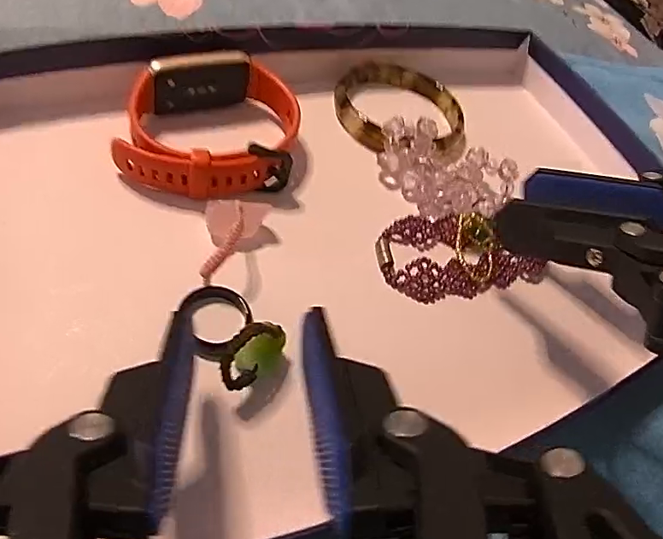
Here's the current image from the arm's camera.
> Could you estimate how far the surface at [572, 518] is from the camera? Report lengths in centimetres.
The depth is 6.3 cm.
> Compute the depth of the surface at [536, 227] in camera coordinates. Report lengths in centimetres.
Depth: 15.6 cm.
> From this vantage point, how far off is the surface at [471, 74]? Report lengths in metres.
Around 0.267 m.
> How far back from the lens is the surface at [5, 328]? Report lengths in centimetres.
Depth: 13.4 cm.
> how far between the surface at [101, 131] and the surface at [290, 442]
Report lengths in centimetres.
Best guess: 13.8 cm.
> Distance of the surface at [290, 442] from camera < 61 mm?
No.
